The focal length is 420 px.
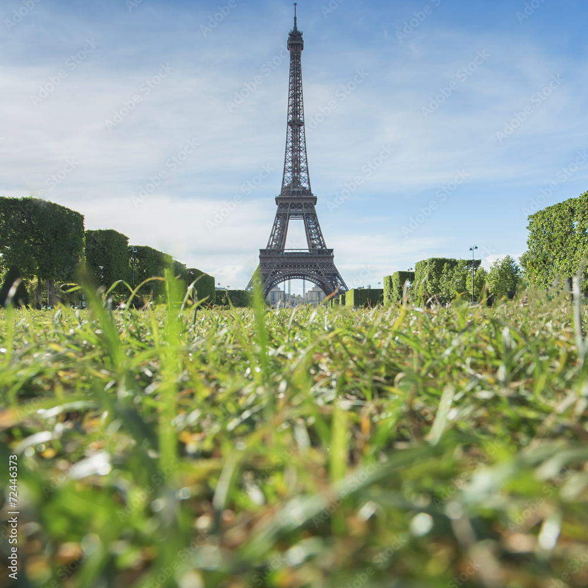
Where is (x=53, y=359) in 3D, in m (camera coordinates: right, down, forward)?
(-0.84, 0.23, 1.46)

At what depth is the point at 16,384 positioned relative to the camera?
1309 millimetres

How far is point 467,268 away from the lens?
42906 mm

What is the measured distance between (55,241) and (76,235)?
159 cm

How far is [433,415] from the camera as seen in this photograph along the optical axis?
3.70 feet

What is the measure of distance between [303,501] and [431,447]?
0.75ft

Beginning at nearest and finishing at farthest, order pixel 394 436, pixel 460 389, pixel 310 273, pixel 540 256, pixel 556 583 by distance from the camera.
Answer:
pixel 556 583
pixel 394 436
pixel 460 389
pixel 540 256
pixel 310 273

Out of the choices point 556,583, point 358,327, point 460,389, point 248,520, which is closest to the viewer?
point 556,583

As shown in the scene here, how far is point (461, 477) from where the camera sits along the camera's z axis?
772mm

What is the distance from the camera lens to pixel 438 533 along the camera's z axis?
23.8 inches

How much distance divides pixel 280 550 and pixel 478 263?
4980 centimetres

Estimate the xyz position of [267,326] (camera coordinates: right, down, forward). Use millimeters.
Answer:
(-167, 203, 2604)

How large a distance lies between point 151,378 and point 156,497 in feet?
3.04

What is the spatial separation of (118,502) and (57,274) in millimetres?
34881

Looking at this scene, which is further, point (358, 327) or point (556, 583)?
point (358, 327)

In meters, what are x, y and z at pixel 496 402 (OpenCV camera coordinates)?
(0.55, 0.30, 1.14)

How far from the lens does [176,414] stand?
1.12 metres

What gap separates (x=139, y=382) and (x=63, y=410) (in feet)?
1.32

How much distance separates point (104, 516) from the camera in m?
0.60

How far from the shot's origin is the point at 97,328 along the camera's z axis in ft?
7.04

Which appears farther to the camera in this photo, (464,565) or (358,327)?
(358,327)

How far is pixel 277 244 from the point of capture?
1956 inches

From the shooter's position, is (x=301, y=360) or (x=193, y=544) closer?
(x=193, y=544)
